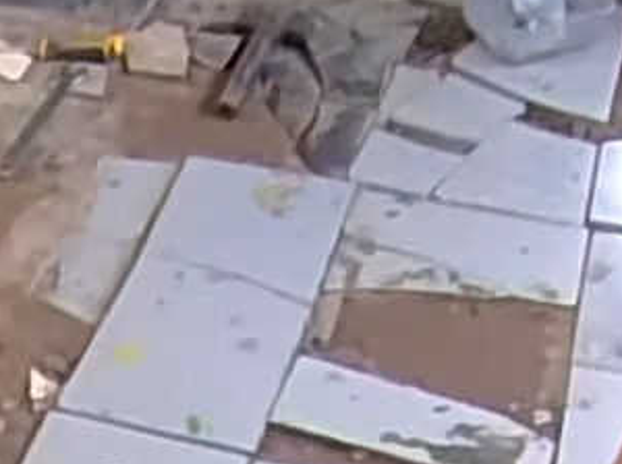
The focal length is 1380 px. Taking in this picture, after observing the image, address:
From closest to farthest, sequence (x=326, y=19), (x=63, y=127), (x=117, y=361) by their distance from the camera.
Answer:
(x=117, y=361) < (x=63, y=127) < (x=326, y=19)

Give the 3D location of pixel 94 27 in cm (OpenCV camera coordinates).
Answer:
(-27.3, -25.7, 175.0)

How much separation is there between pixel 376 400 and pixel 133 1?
0.730 metres

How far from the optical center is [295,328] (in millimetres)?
1343

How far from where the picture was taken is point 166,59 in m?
1.678

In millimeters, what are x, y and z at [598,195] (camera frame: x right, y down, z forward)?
(301, -37, 1496)

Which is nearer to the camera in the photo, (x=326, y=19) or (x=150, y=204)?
(x=150, y=204)

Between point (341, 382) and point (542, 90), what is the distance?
1.725ft

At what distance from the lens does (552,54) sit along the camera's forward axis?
1.657 metres

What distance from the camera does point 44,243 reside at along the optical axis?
4.681 feet

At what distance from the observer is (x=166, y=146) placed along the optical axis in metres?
1.582

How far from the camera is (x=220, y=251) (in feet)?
4.608

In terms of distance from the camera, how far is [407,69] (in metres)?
1.667

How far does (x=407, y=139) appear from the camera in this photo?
1563 mm

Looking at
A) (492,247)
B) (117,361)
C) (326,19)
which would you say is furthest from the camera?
(326,19)

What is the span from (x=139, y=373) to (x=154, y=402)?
30 mm

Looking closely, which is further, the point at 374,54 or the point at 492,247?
the point at 374,54

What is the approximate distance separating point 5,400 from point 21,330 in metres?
0.082

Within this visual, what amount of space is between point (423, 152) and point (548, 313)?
0.273m

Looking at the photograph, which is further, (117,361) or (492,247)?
(492,247)

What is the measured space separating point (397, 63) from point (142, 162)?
34.6cm

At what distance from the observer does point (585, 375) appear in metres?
1.294

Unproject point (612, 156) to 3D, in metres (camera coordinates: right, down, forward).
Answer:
(0.325, -0.080, 1.545)
